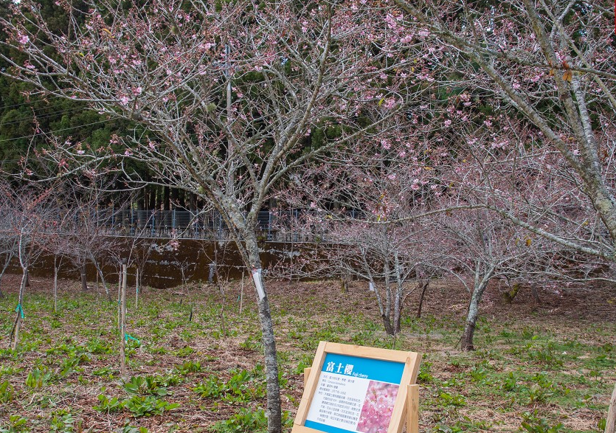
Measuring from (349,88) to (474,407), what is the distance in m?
3.20

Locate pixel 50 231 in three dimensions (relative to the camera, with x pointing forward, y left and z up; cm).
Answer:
(1468, 738, -45)

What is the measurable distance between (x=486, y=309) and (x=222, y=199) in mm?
10678

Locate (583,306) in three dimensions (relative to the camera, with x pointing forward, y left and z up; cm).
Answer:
(1316, -709, -231)

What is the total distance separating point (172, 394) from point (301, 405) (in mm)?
2569

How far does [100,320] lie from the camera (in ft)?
34.1

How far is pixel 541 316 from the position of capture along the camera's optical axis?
39.6 ft

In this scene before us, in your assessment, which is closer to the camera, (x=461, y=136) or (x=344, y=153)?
(x=344, y=153)

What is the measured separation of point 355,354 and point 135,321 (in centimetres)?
811

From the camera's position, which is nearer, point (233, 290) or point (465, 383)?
point (465, 383)

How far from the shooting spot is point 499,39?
16.2 ft

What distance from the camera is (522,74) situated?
17.3 feet

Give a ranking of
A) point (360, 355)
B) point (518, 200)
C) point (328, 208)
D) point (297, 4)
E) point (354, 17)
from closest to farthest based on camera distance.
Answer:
point (360, 355), point (354, 17), point (518, 200), point (297, 4), point (328, 208)

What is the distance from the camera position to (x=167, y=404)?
4542 millimetres

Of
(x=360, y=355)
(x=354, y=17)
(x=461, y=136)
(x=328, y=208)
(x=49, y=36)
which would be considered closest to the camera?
(x=360, y=355)

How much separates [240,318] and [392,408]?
8536 mm

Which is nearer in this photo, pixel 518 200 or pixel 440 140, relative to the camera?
pixel 518 200

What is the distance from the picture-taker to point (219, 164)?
432 cm

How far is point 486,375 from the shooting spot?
6034 mm

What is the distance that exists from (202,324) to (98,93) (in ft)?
23.1

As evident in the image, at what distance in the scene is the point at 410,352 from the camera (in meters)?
2.69

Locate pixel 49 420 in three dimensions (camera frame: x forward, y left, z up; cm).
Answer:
(423, 217, -171)

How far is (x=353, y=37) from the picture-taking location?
182 inches
